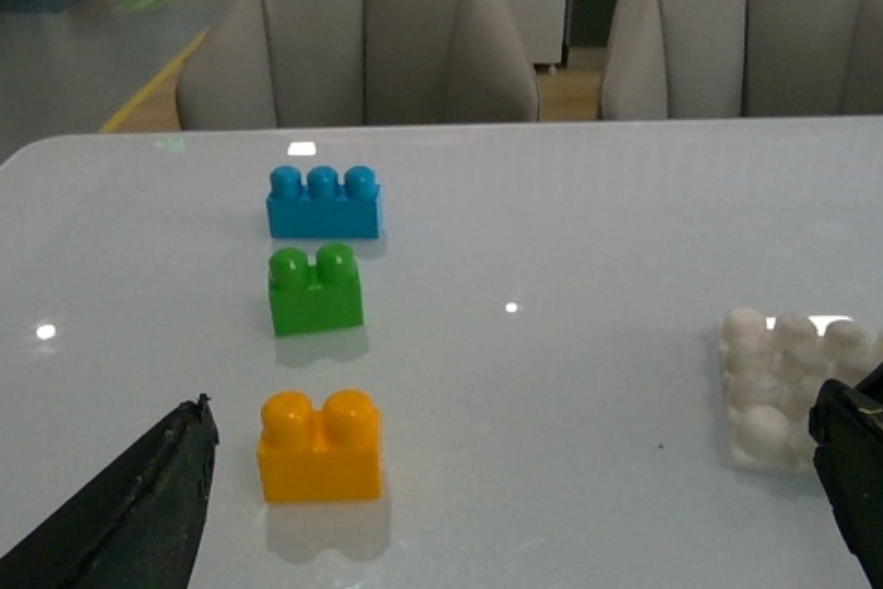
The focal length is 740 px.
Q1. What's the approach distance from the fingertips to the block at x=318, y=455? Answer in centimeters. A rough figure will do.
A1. 19

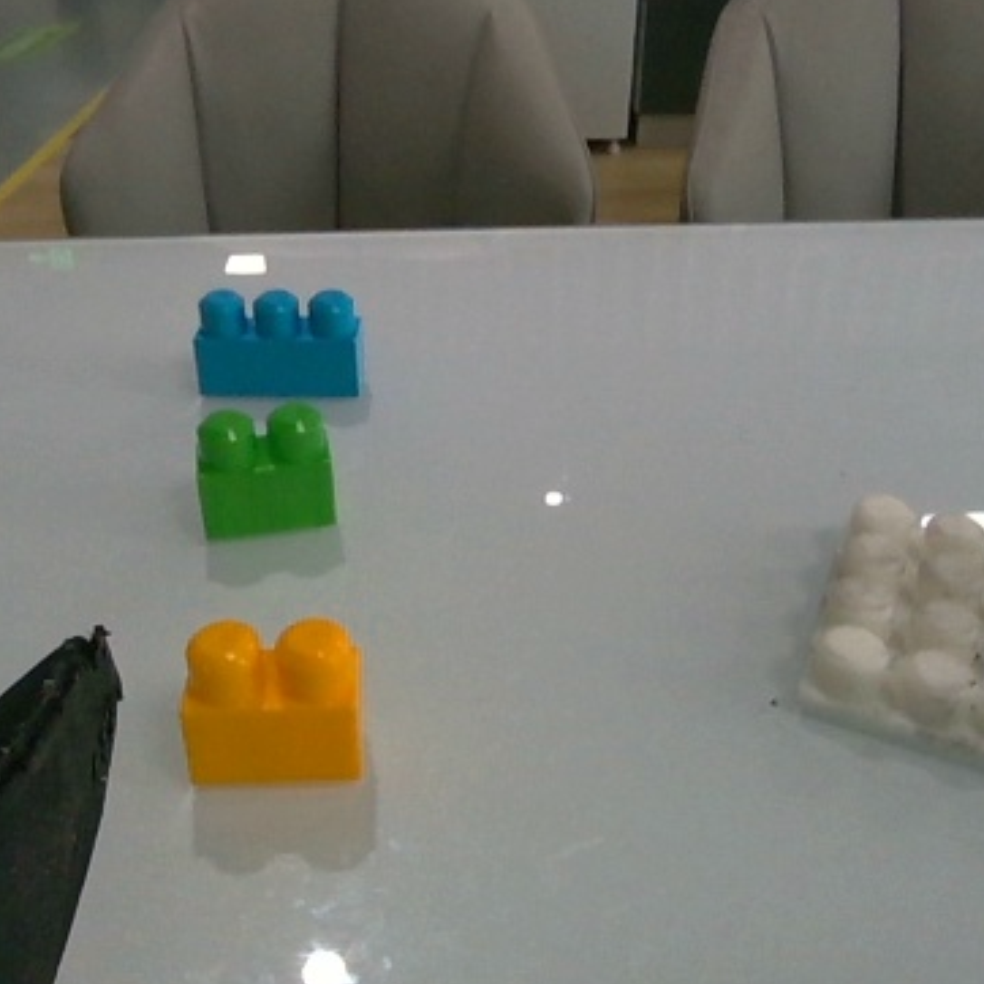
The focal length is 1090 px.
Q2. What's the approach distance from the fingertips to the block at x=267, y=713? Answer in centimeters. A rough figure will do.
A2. 19

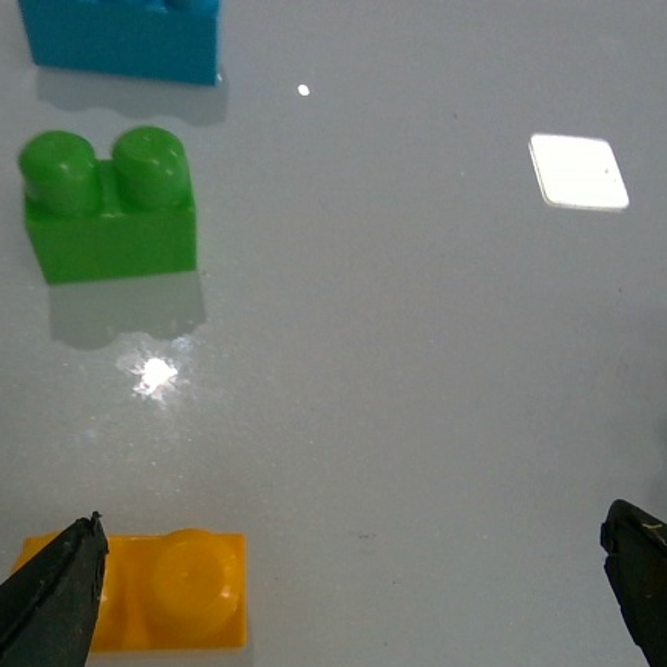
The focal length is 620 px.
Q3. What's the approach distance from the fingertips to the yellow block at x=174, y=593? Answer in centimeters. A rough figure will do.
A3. 3

